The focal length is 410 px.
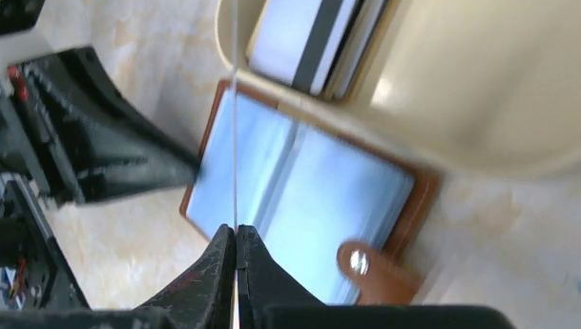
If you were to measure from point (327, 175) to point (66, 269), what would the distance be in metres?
0.35

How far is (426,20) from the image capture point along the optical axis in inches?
7.87

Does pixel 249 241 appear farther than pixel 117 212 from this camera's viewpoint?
No

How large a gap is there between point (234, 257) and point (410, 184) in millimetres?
106

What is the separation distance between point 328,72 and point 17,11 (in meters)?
0.20

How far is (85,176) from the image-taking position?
0.26 meters

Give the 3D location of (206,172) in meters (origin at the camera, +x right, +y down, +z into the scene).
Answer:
(-0.057, 0.005, 0.273)

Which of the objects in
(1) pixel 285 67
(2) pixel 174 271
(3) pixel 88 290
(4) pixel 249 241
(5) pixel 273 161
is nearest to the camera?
(4) pixel 249 241

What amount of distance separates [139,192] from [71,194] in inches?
1.82

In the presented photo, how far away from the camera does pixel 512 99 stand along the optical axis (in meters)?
0.17

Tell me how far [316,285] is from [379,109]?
9.4cm

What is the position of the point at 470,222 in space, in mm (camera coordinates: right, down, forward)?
(76, 25, 181)

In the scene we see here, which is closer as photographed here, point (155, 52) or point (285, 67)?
point (285, 67)

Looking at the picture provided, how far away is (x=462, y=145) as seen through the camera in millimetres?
185

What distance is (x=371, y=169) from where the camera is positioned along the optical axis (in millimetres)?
201

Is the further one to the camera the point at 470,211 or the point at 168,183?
the point at 168,183

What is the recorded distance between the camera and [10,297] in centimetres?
48.7

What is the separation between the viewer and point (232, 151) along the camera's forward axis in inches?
10.19

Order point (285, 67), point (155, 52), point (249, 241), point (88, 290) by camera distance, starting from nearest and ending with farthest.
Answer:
point (249, 241) → point (285, 67) → point (155, 52) → point (88, 290)

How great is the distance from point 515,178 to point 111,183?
0.23 m

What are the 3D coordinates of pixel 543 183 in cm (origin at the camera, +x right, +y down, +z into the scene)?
(9.6, 0.7, 16.7)

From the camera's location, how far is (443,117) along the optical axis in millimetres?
191

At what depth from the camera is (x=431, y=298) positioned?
0.19 m
